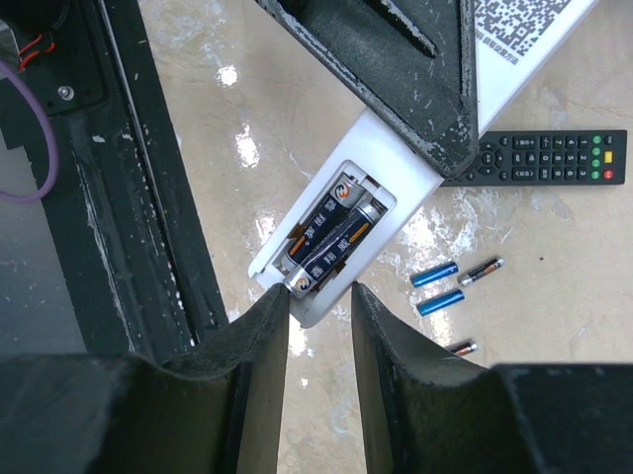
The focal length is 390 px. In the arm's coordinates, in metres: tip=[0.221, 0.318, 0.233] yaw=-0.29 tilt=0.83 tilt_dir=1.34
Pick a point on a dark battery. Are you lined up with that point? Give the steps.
Dark battery: pixel (346, 193)
Going straight down, the gripper lands at: (320, 289)
Gap right in the picture ~ 0.009 m
Gap up in the picture ~ 0.036 m
Picture right, in the arm's axes = (cos(yaw), sin(yaw)) = (cos(-0.29), sin(-0.29)) = (0.958, -0.286)
Picture up, in the arm's axes = (-sin(yaw), cos(yaw)) = (0.286, 0.958)
Move = gap right * picture right + gap up * picture up = 0.009 * (0.958, -0.286) + 0.036 * (0.286, 0.958) = (0.019, 0.032) m
Goal = tip + move = (0.221, 0.318) + (0.019, 0.032) = (0.240, 0.350) m
Distance to move = sqrt(0.019**2 + 0.032**2) = 0.037 m
Lined up (within 0.02 m)? 0.037 >= 0.02, so no
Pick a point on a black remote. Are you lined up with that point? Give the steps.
Black remote: pixel (579, 157)
Going straight down, the gripper lands at: (320, 289)
Gap right in the picture ~ 0.204 m
Gap up in the picture ~ 0.081 m
Picture right, in the arm's axes = (cos(yaw), sin(yaw)) = (cos(-0.29), sin(-0.29)) = (0.958, -0.286)
Picture up, in the arm's axes = (-sin(yaw), cos(yaw)) = (0.286, 0.958)
Move = gap right * picture right + gap up * picture up = 0.204 * (0.958, -0.286) + 0.081 * (0.286, 0.958) = (0.219, 0.019) m
Goal = tip + move = (0.221, 0.318) + (0.219, 0.019) = (0.440, 0.337) m
Distance to move = sqrt(0.219**2 + 0.019**2) = 0.220 m
Lined up (within 0.02 m)? 0.220 >= 0.02, so no
